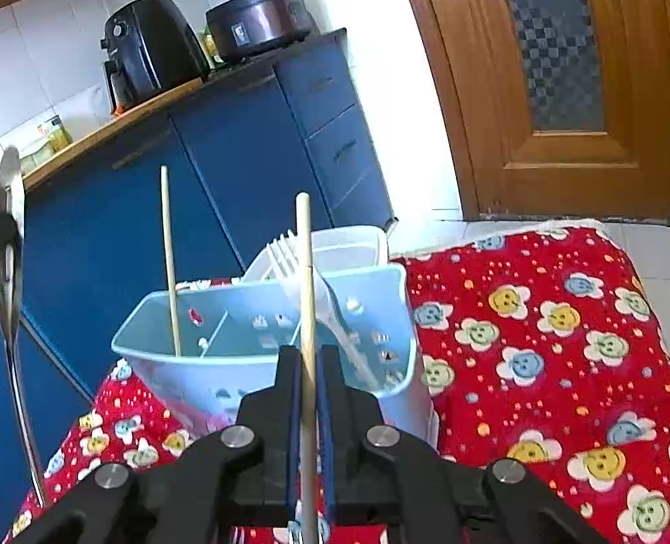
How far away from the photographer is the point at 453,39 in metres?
1.086

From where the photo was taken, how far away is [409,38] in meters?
1.157

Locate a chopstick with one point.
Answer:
(170, 257)

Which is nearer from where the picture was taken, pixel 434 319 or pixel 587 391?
pixel 587 391

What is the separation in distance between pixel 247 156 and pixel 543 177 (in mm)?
967

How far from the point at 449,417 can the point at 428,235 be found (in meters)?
1.267

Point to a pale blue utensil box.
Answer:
(265, 359)

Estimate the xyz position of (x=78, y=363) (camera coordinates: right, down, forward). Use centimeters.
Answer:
(-45.6, 17.0, 61.6)

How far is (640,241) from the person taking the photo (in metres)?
1.077

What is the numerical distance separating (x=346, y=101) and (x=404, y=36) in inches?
11.99

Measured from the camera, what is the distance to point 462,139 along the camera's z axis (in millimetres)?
1299

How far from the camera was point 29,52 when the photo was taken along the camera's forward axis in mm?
809

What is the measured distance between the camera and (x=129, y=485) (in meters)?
0.063

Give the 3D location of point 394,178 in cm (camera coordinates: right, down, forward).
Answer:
(23.3, -36.1, 154.9)

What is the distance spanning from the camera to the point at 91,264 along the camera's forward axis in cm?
63.2

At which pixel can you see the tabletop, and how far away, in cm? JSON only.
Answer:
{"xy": [557, 363], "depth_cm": 28.3}

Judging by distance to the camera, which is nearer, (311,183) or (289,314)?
(289,314)

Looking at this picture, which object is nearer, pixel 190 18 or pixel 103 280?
pixel 103 280

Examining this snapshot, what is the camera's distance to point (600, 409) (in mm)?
235

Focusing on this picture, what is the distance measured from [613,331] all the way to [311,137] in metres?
1.024
